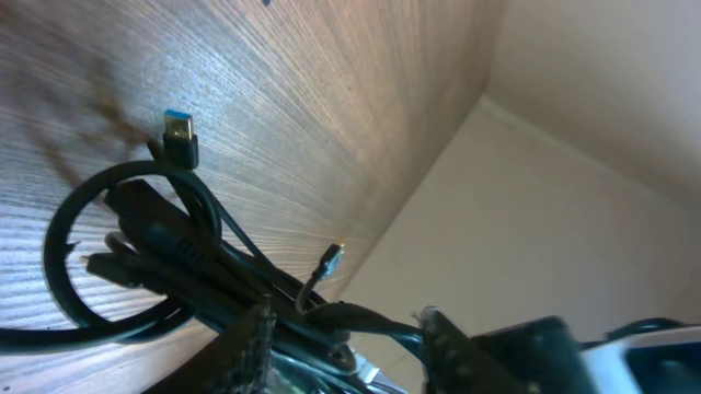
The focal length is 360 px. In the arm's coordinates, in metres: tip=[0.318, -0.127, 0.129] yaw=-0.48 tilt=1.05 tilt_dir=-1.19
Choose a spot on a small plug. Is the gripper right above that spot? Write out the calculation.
Small plug: at (181, 147)
Where the gripper would land: (58, 86)
Gap right in the image ~ 0.020 m
Gap up in the image ~ -0.040 m
Image right, in the arm's axes = (cos(yaw), sin(yaw)) = (cos(-0.48), sin(-0.48)) = (0.887, -0.462)
Image up, in the arm's axes = (-sin(yaw), cos(yaw)) = (0.462, 0.887)
Move = gap right * image right + gap up * image up = 0.020 * (0.887, -0.462) + (-0.040) * (0.462, 0.887) = (-0.001, -0.045) m
Goal = tip + move = (0.318, -0.127) + (-0.001, -0.045) = (0.317, -0.172) m
Distance to move = sqrt((-0.001)**2 + (-0.045)**2) = 0.045 m
Lined up (within 0.02 m)? 0.045 >= 0.02, so no
